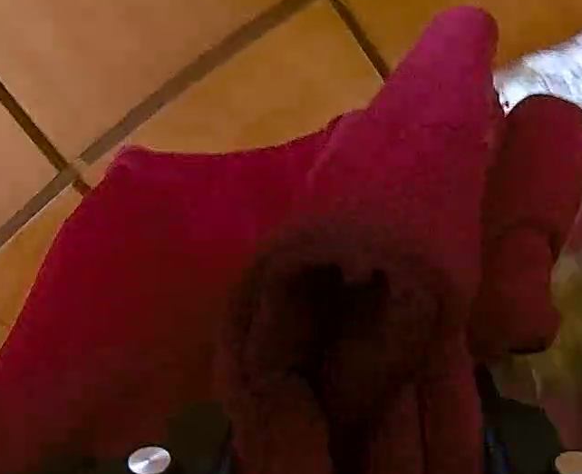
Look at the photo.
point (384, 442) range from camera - 83 mm
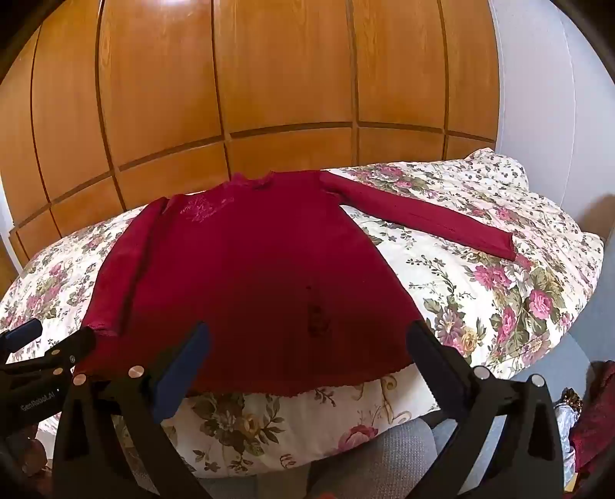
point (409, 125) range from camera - 655 mm
